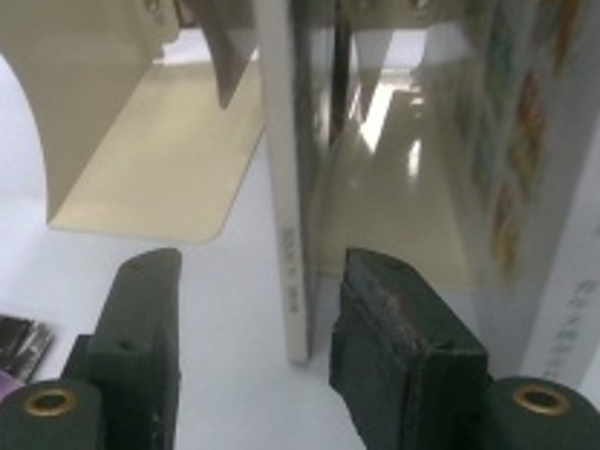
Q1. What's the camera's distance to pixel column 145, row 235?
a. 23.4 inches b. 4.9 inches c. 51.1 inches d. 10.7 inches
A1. d

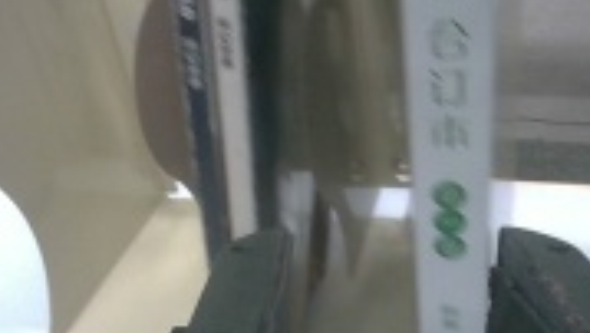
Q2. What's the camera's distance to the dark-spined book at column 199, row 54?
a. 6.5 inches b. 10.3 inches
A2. a

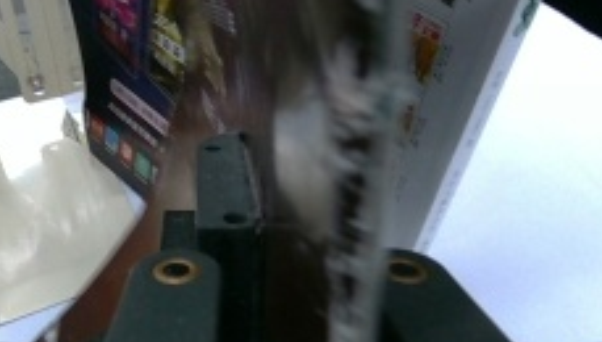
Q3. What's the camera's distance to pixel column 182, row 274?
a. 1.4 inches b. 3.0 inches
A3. b

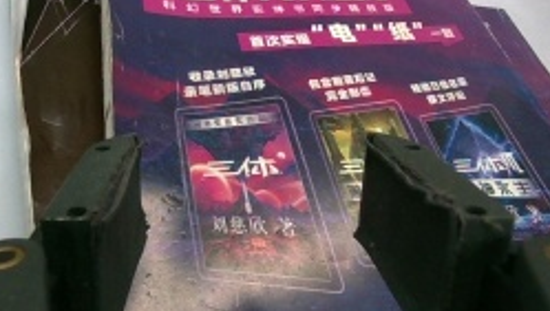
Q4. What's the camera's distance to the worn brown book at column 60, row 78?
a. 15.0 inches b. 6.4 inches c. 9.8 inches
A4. b

